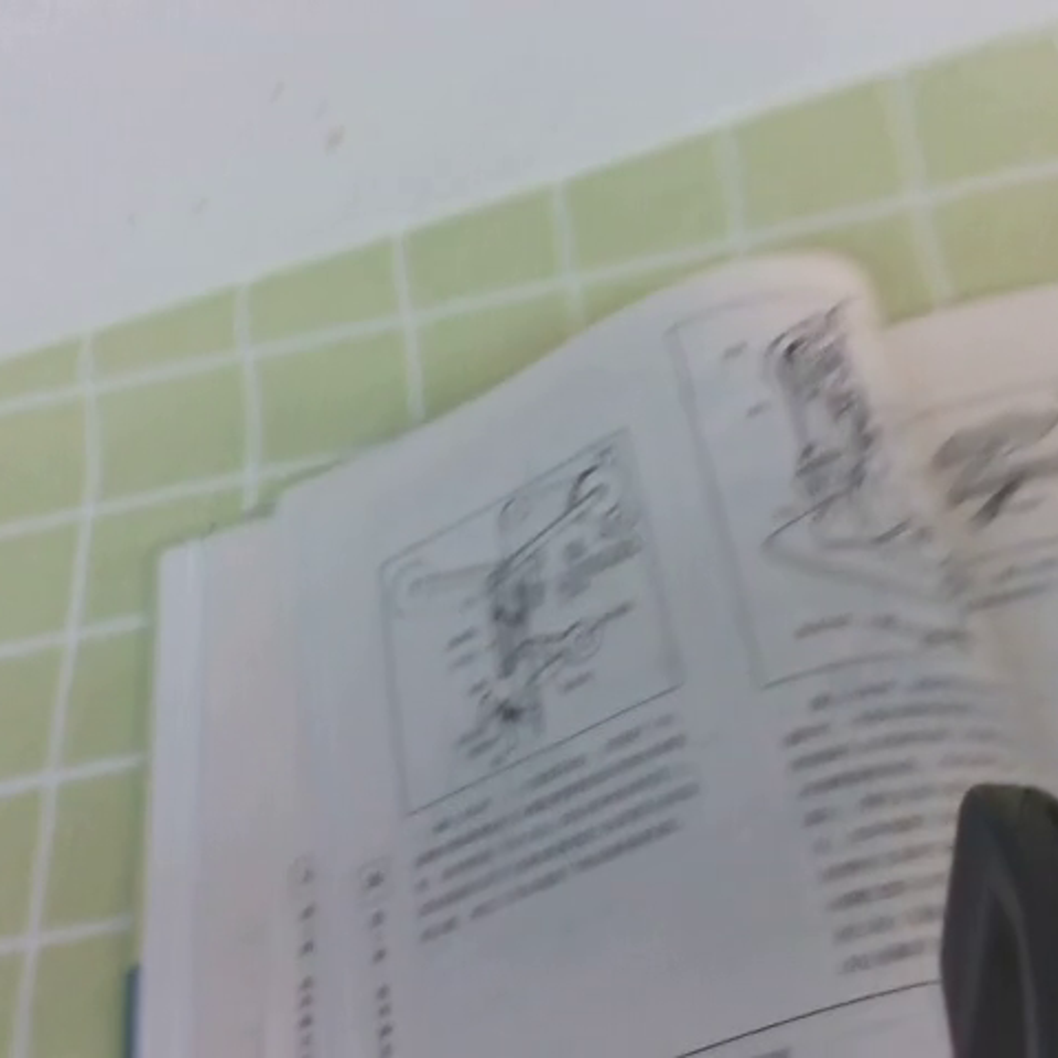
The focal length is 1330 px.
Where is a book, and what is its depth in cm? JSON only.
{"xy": [580, 717], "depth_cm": 29.8}
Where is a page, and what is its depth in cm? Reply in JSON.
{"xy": [655, 704], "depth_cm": 28.9}
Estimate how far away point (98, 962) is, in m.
0.33
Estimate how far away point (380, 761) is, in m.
0.33
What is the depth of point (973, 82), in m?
0.43
